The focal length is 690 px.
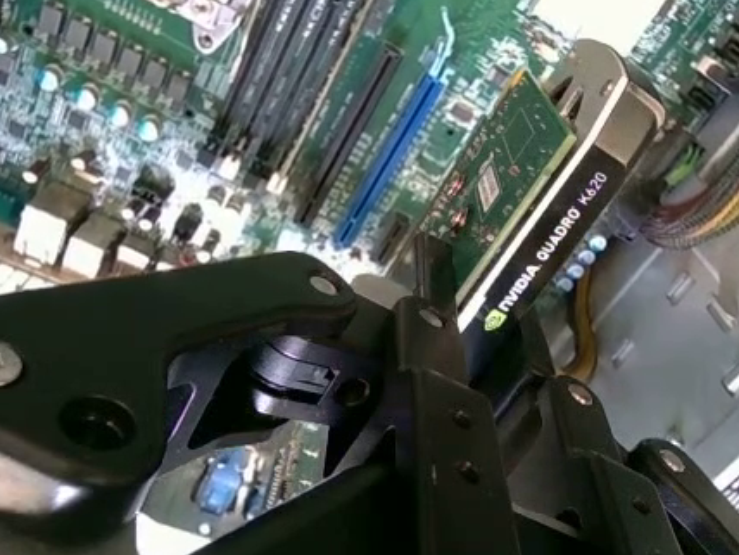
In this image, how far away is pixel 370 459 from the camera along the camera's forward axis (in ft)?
0.325

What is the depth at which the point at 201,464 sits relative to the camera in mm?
252

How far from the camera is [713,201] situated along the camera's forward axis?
0.234 meters

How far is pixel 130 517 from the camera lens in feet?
0.227

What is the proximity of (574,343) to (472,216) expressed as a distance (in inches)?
7.69

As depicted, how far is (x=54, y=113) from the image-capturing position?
30.7 centimetres

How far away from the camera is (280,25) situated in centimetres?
28.4

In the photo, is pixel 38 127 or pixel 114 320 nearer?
pixel 114 320

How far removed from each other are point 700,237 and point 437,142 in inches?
4.79

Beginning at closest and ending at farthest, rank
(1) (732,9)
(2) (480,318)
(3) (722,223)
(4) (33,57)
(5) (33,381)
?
(5) (33,381), (2) (480,318), (3) (722,223), (1) (732,9), (4) (33,57)

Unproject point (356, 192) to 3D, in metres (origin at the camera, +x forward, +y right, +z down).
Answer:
(0.320, -0.005, -0.039)

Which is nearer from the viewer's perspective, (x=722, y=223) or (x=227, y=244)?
(x=722, y=223)

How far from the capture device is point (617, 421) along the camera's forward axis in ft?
0.901

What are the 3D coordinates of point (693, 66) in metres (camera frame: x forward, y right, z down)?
(0.287, 0.140, -0.091)

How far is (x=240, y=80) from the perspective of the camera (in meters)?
0.295

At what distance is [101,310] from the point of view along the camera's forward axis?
0.083 m

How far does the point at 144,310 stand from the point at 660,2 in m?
0.263

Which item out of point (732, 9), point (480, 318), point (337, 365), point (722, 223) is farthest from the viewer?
point (732, 9)

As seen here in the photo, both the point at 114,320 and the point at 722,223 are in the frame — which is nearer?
the point at 114,320

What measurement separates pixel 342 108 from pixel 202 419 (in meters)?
0.223

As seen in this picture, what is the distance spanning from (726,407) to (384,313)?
16.4cm

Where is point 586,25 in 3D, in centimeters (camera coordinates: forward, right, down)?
(27.7, 8.9, -10.3)

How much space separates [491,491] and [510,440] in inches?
1.74
